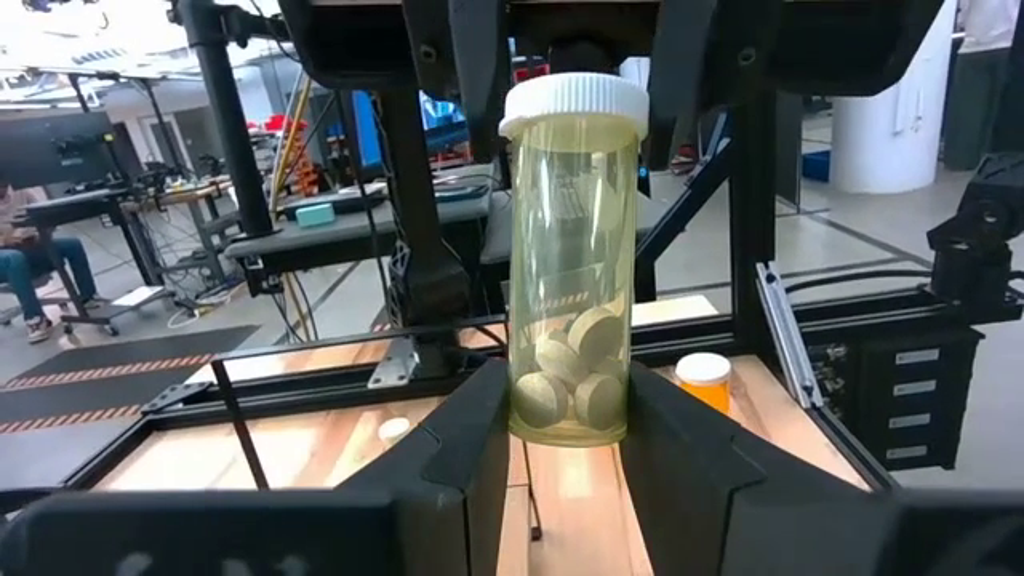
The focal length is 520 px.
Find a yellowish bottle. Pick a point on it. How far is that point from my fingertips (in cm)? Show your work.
Where the fingertips would meet: at (564, 383), depth ~ 11.0 cm
Yellowish bottle: at (573, 125), depth ~ 9.4 cm
Forward = object depth - fingertip depth = 9.4 - 11.0 = -1.6 cm
Right of the fingertips ~ 0.0 cm
Down from the fingertips ~ -4.9 cm
Distance = sqrt(forward**2 + right**2 + down**2) = sqrt((-1.6)**2 + 0.0**2 + (-4.9)**2) = 5.2 cm
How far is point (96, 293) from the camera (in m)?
3.76
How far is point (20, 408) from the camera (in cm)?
275.5
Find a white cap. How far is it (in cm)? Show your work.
Position in the image: (701, 368)
Opposite edges: (676, 368), (730, 368)
Span in pixels = 730 - 676 = 54 px
Real span ~ 4.6 cm
Distance from the camera = focal length * real span / span in pixels = 520 * 4.6 / 54 = 44.3 cm
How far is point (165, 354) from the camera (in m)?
3.14
